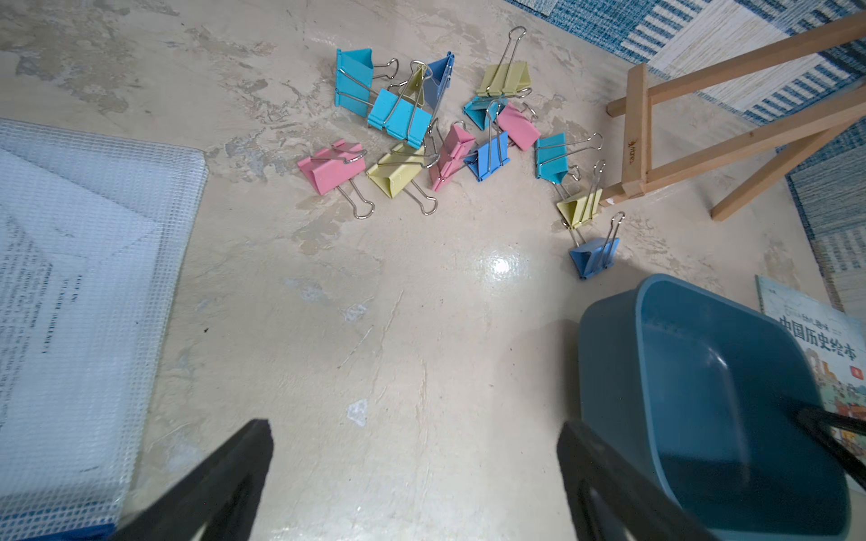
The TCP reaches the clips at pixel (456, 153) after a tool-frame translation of 32mm to the right, 48mm up and 209mm forward.
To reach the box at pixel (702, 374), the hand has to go right.
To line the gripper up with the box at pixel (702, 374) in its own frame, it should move 306mm to the right and 161mm down.
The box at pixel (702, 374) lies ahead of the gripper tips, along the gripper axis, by 177mm.
